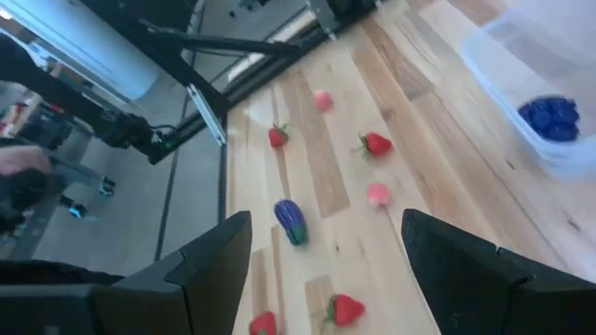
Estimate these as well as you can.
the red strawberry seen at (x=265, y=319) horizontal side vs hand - Left
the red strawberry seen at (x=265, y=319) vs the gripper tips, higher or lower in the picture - Lower
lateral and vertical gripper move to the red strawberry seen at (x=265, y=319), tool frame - Left 0.052 m, then down 0.250 m
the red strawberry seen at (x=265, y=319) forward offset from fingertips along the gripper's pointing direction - 0.188 m
